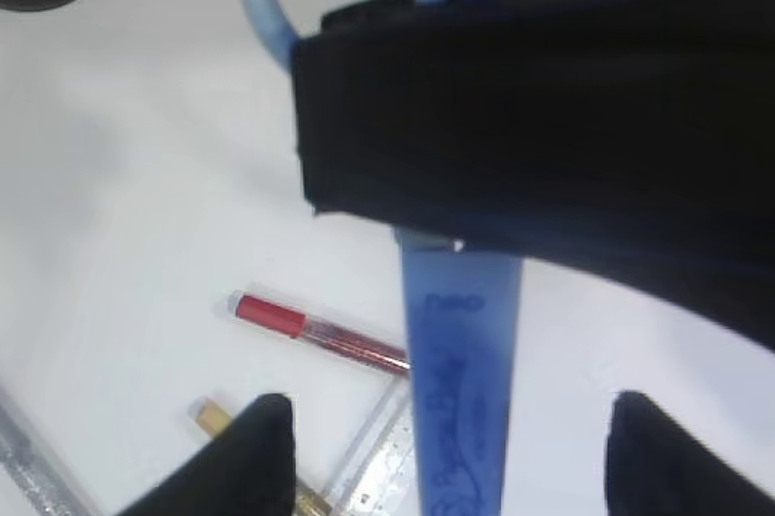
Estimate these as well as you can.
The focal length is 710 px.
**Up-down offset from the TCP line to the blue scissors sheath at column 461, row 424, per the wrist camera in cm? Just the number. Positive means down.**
-0.9

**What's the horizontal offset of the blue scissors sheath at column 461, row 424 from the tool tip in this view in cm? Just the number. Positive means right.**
0.1

